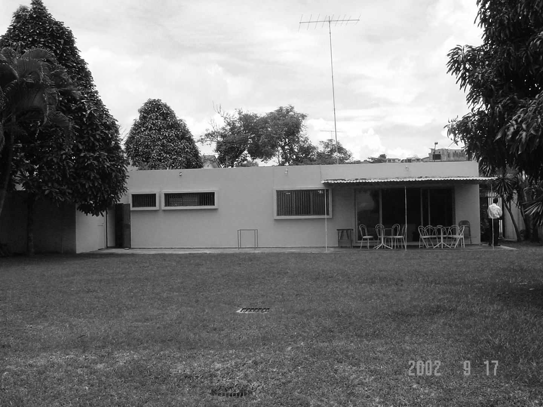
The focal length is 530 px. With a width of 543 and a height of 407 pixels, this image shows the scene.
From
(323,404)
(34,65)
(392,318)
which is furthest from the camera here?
(34,65)

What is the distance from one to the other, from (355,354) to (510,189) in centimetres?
896

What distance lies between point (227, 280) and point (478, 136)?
5553 mm

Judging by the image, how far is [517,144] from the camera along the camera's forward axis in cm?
564

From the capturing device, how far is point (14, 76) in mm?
13609

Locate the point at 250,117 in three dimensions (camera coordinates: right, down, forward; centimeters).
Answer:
(-160, -675, 4097)

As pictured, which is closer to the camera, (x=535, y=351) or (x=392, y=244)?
(x=535, y=351)

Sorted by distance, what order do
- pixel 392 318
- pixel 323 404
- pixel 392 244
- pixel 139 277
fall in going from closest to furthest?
pixel 323 404, pixel 392 318, pixel 139 277, pixel 392 244

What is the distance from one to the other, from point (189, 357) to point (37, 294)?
5.13 metres

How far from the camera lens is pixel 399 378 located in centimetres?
451

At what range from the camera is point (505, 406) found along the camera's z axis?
3910mm

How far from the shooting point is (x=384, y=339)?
5762 mm

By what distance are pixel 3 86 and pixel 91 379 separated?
11540 mm

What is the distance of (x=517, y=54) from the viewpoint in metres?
7.04

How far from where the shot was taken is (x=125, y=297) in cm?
883

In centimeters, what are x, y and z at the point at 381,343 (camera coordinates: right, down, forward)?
(117, 149, 559)

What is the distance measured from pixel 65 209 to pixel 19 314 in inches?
445

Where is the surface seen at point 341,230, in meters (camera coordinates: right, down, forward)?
(2.39, 0.91, 17.97)

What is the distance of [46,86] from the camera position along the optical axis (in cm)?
1402

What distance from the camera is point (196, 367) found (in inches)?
196

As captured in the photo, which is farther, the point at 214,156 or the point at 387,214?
the point at 214,156

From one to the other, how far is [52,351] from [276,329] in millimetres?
2502

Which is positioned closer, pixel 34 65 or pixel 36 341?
pixel 36 341
